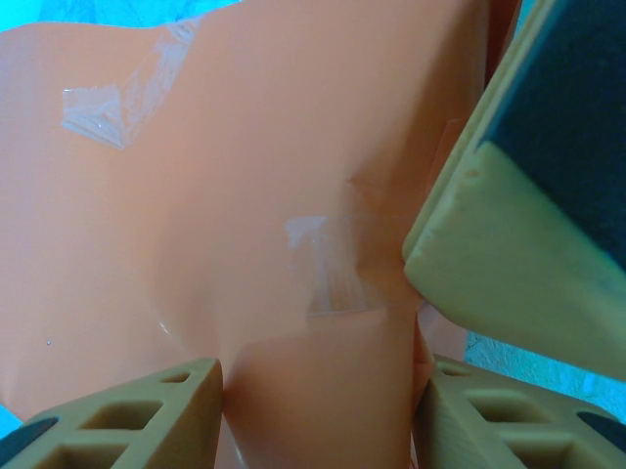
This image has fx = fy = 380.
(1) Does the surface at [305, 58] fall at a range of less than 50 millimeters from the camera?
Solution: Nope.
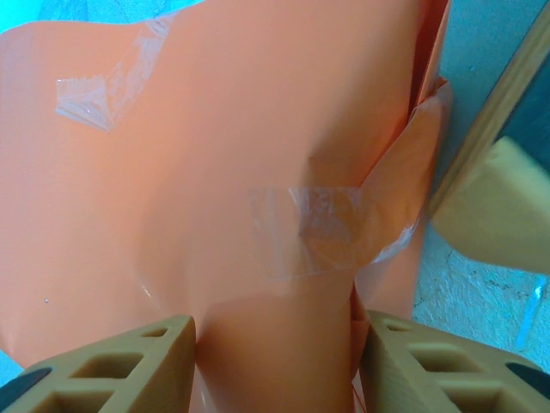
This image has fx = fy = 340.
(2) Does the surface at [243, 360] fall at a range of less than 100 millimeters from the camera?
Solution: Yep.
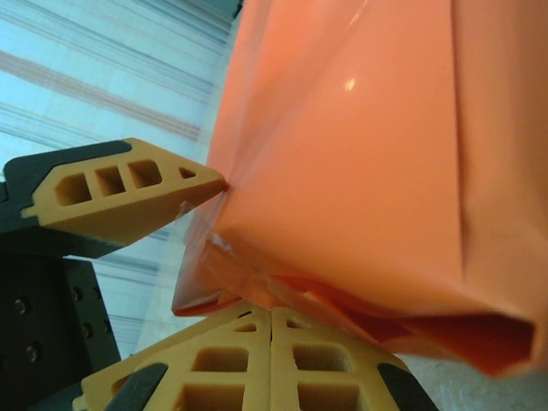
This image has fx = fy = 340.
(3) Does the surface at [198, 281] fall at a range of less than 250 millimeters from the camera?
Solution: Yep.
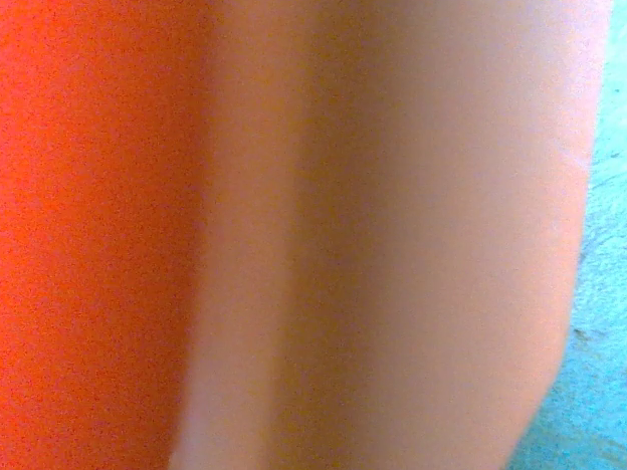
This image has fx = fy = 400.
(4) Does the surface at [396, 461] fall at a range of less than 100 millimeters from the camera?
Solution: Yep.
